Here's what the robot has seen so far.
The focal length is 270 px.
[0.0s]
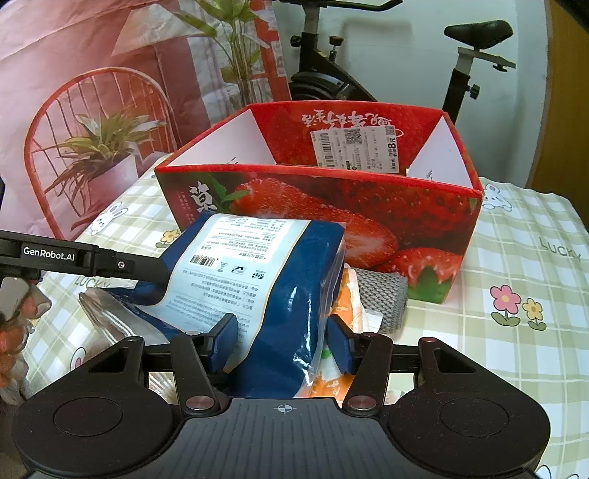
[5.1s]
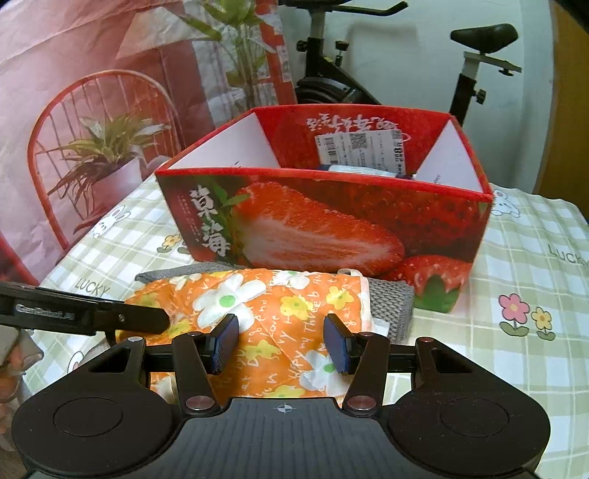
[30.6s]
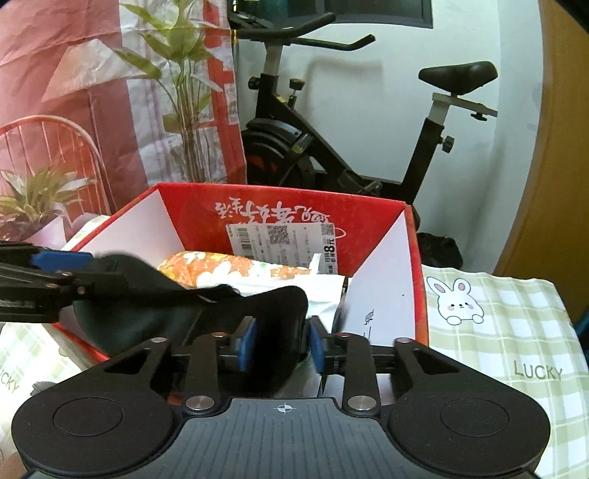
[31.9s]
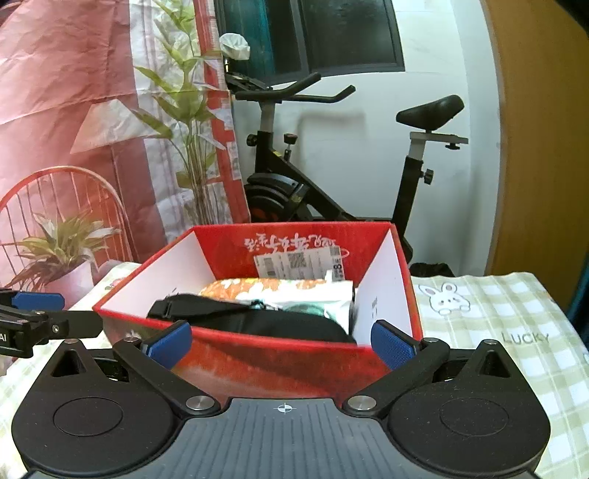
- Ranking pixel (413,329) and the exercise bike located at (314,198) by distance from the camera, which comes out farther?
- The exercise bike located at (314,198)
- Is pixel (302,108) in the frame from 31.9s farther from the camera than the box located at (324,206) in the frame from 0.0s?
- Yes
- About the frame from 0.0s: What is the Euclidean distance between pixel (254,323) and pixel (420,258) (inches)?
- 6in
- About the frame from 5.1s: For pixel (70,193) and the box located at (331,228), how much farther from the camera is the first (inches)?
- 10in
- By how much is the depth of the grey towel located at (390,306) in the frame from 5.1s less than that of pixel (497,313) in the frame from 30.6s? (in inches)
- 3in
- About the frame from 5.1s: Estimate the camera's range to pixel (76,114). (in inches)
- 16in
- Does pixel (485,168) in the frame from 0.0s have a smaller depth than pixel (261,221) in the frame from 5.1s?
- No
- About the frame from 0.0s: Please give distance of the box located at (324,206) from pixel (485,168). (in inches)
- 49in
